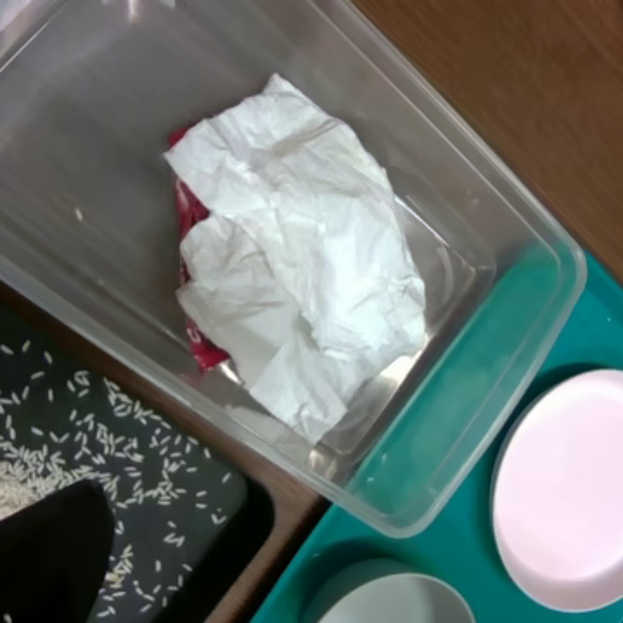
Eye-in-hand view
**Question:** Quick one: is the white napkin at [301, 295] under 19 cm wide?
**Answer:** yes

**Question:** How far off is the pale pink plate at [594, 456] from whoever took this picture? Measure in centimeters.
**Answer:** roughly 44 cm

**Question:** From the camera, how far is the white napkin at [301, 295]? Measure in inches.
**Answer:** roughly 12 in

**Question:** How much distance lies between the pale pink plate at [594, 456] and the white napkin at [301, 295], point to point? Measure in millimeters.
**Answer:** roughly 282 mm

